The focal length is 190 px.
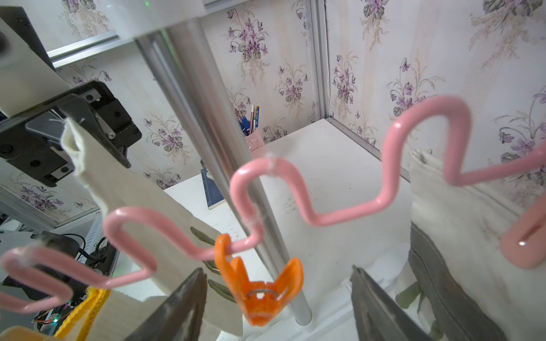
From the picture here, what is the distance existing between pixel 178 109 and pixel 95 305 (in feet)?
0.57

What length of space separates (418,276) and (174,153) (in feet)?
2.32

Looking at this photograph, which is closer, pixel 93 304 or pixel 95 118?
pixel 93 304

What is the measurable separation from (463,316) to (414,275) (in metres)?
0.08

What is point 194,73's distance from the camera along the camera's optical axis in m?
0.07

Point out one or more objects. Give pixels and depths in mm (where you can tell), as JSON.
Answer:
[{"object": "pen holder", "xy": [252, 130], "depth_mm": 557}, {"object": "pink hanger", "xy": [341, 216]}, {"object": "orange clip", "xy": [260, 295]}]

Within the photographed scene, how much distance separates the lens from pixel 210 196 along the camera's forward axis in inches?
21.73

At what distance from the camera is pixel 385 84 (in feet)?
1.52

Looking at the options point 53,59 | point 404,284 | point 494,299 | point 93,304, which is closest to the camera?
point 494,299

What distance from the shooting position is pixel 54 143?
0.552ft

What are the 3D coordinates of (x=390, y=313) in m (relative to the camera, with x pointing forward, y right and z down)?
(0.067, 0.040, 0.047)

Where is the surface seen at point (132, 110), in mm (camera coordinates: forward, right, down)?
(567, -421, -163)

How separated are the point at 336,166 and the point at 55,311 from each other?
0.70 meters

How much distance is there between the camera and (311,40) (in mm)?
613

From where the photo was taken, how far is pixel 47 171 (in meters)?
0.19

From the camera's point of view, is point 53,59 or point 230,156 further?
point 53,59

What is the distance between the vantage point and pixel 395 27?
0.39m

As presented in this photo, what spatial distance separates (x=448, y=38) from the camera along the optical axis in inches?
12.50
